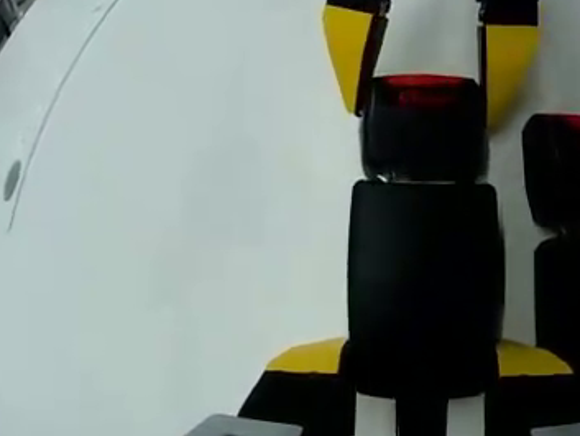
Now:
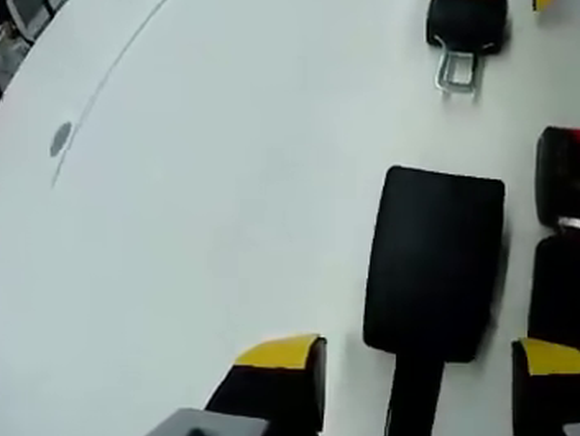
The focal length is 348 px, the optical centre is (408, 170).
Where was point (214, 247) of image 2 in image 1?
[175, 288]
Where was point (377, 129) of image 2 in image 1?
[337, 134]
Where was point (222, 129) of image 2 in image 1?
[169, 152]
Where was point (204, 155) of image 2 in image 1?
[153, 184]
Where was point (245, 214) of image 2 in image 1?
[203, 248]
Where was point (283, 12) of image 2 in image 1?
[226, 15]
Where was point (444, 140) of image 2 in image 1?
hidden
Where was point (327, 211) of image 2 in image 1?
[292, 235]
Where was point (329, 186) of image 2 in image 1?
[291, 206]
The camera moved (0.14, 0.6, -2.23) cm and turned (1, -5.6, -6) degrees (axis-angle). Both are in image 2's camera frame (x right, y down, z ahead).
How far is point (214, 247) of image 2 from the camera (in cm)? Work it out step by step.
In image 1: (175, 288)
Lens distortion: too large to triangulate
Depth: about 16.5 cm
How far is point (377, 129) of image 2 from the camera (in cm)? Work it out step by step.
In image 1: (337, 134)
Lens distortion: small
With the camera's turn undone = (337, 134) rotated by (-1, 5.6, 6) degrees = (376, 135)
Parallax in y = 135 - 129 = 6 px, too small to triangulate
Depth: about 19.1 cm
